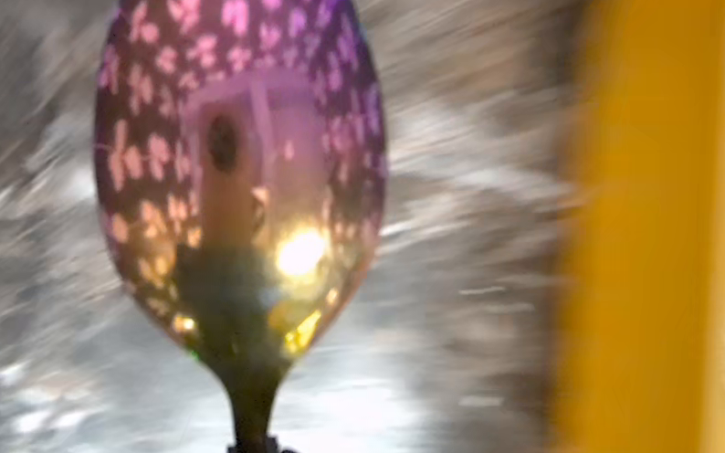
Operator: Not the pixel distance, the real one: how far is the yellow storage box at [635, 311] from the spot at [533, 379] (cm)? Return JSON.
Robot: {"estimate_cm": 4.7}
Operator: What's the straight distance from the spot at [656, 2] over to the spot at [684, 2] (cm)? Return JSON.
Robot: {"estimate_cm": 1.1}
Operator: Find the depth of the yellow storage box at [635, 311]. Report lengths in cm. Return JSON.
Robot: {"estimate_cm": 20.1}
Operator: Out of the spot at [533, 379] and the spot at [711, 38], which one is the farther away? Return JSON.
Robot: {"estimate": "spot at [533, 379]"}
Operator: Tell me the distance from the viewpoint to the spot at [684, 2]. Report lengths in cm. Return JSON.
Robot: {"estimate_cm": 17.9}
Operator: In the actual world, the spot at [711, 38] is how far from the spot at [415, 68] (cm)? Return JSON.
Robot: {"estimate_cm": 7.4}
